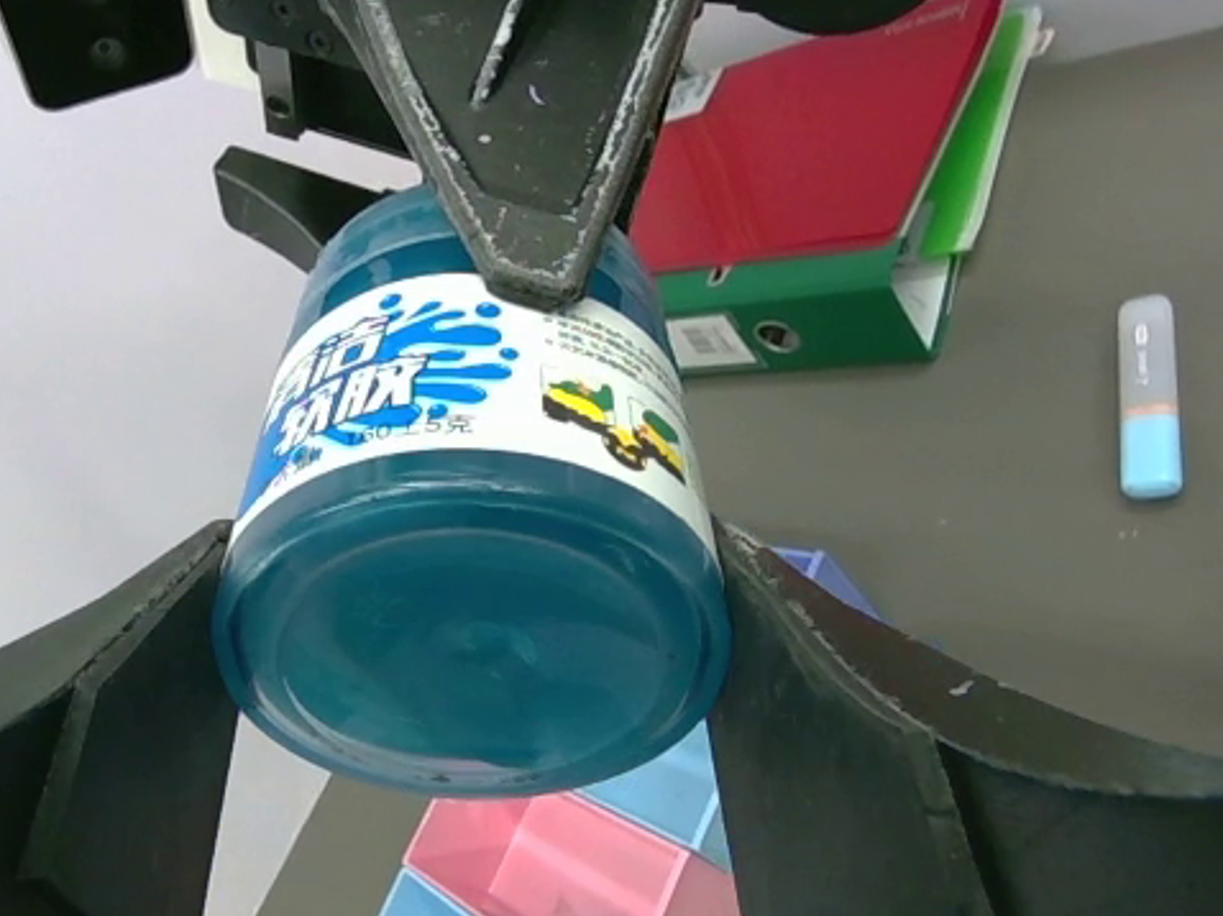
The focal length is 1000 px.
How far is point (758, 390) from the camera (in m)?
0.66
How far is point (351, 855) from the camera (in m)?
0.67
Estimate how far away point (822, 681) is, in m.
0.09
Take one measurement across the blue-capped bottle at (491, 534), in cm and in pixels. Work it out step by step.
Real size ≈ 6.5 cm
Opposite edges: (436, 795), (539, 312)
Apparent size = sqrt((539 - 436)^2 + (795 - 312)^2) = 494 px
